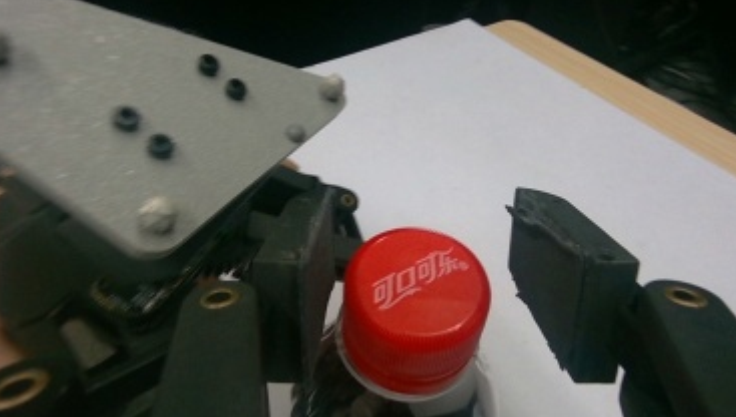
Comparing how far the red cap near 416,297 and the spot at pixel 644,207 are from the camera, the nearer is the red cap near 416,297.
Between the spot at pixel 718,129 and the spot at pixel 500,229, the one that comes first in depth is the spot at pixel 500,229.
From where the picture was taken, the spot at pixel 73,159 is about 7 cm away.
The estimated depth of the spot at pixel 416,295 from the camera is 9 cm.
